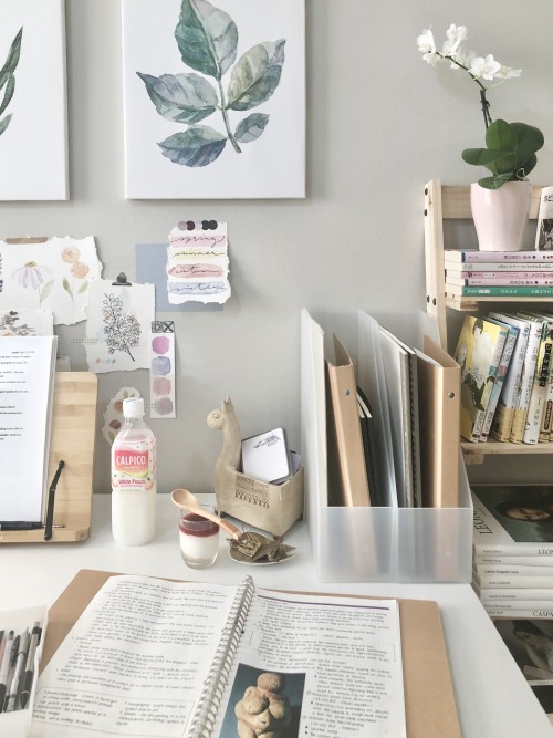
What is the depth value of the manila folder in organizer at 344,435 (cm)? 140
what is distance of the clear plastic file organizer at 374,526 to the camera
[cm] 141
Is distance camera to the brown folder on desk at 439,424 smaller than 200 centimeters? Yes or no? yes
What's the depth to the paint swatch card at 163,371 (cm)? 170
Quick check: how far is the llama figurine at 250,489 from the manila folder in organizer at 344,435 (cm)? 22
Could you estimate how far the llama figurine at 250,489 is from the camera (cm)? 155
I need to know: is the point at 72,292 over 80 centimeters from the camera? Yes or no? yes
